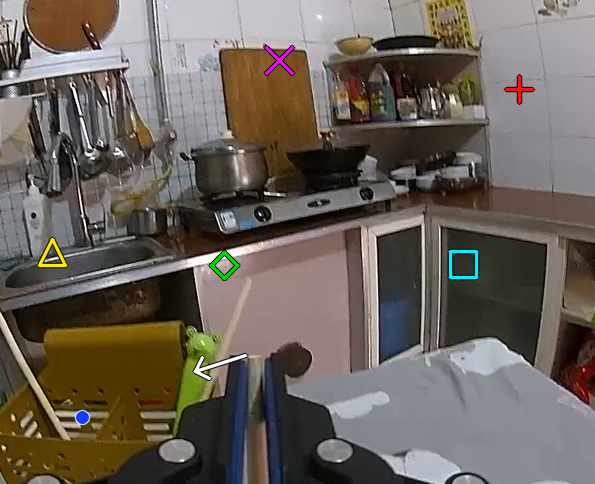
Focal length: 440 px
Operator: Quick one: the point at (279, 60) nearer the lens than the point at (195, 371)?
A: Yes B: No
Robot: B
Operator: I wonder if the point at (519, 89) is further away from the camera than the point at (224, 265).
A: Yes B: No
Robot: A
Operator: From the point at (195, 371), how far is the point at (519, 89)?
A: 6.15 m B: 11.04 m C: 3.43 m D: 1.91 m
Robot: D
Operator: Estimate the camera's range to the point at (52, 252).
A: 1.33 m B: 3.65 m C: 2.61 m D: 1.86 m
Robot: A
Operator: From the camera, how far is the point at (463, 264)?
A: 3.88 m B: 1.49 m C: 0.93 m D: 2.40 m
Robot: B
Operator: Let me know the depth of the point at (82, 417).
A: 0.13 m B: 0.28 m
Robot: B
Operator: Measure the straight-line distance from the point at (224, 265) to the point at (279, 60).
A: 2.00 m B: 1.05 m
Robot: B
